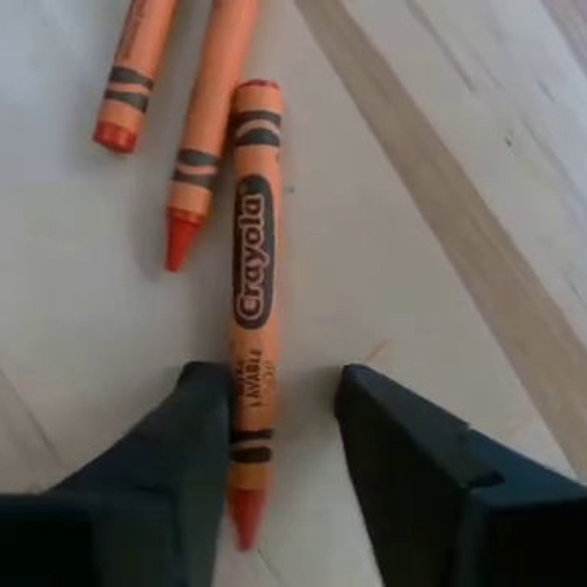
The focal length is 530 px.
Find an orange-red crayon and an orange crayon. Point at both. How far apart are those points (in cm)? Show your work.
Orange-red crayon: at (196, 173), depth ≈ 9.7 cm
Orange crayon: at (258, 97), depth ≈ 9.6 cm
Difference in the image plane ≈ 1.8 cm
Depth difference = 9.7 - 9.6 = 0.1 cm
Straight-line distance = sqrt(difference in the image plane^2 + depth difference^2) = sqrt(1.8^2 + 0.1^2) = 1.8 cm
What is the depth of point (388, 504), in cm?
7.9
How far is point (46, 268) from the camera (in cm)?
10.3
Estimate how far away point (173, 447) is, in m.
0.068
